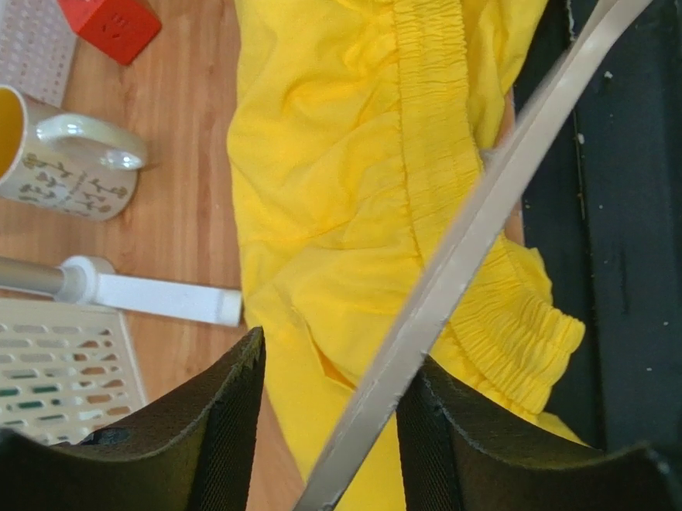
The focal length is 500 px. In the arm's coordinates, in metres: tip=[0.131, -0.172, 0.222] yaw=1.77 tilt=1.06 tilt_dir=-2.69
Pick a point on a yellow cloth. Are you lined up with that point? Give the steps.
Yellow cloth: pixel (378, 76)
Spot straight below the gripper: (459, 348)
Error right in the picture ≈ -0.048 m
Error up in the picture ≈ 0.195 m
Picture right, in the arm's axes = (cos(yaw), sin(yaw)) = (cos(1.77), sin(1.77)) = (-0.198, 0.980)
Picture up, in the arm's axes = (-sin(yaw), cos(yaw)) = (-0.980, -0.198)
Move = error right × picture right + error up × picture up = -0.048 × (-0.198, 0.980) + 0.195 × (-0.980, -0.198) = (-0.182, -0.086) m
Goal = tip + move = (0.131, -0.172) + (-0.182, -0.086) = (-0.051, -0.258) m
Length of the move = √((-0.182)² + (-0.086)²) = 0.201 m
Lined up (within 0.02 m)? 0.201 ≥ 0.02, so no
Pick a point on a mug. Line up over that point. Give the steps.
Mug: pixel (44, 157)
Spot straight below the gripper: (459, 348)
Error right in the picture ≈ -0.301 m
Error up in the picture ≈ 0.145 m
Picture right, in the arm's axes = (cos(yaw), sin(yaw)) = (cos(1.77), sin(1.77)) = (-0.198, 0.980)
Picture up, in the arm's axes = (-sin(yaw), cos(yaw)) = (-0.980, -0.198)
Move = error right × picture right + error up × picture up = -0.301 × (-0.198, 0.980) + 0.145 × (-0.980, -0.198) = (-0.083, -0.324) m
Goal = tip + move = (0.131, -0.172) + (-0.083, -0.324) = (0.048, -0.496) m
Length of the move = √((-0.083)² + (-0.324)²) = 0.334 m
Lined up to begin with (within 0.02 m)? 0.334 ≥ 0.02, so no
